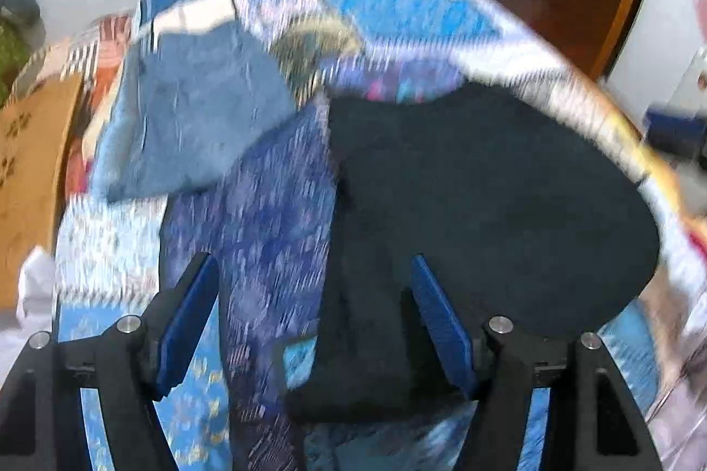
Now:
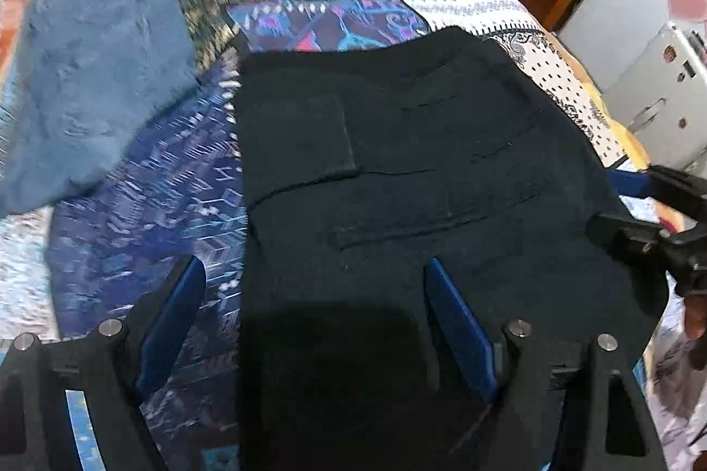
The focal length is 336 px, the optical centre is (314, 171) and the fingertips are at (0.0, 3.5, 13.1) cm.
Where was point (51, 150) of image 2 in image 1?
[168, 155]
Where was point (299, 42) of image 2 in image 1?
[370, 87]
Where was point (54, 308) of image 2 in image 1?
[160, 272]
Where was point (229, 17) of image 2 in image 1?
[317, 69]
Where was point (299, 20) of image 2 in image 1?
[370, 72]
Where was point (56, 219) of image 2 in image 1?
[170, 206]
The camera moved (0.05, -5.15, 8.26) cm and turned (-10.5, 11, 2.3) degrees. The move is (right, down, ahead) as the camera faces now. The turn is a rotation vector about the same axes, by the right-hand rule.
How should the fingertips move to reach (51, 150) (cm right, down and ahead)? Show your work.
In image 1: (168, 155)
Lens distortion: too large to triangulate
Depth by eye ≈ 23.6 cm
Right of the camera ≈ -24.0 cm
Down from the camera ≈ -1.9 cm
From the fingertips = (right, down, depth) − fingertips = (-24.0, -1.9, 23.6) − (0.0, 3.5, 13.1) = (-24.0, -5.4, 10.5) cm
If I closed now, would that point be between the fingertips? no
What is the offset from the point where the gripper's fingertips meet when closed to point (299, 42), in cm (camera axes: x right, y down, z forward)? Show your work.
In image 1: (370, 87)
Lens distortion: too large to triangulate
Depth by eye ≈ 23.8 cm
Right of the camera ≈ -1.1 cm
Down from the camera ≈ -9.7 cm
From the fingertips = (right, down, depth) − fingertips = (-1.1, -9.7, 23.8) − (0.0, 3.5, 13.1) = (-1.1, -13.2, 10.7) cm
If I closed now, would that point be between the fingertips? no
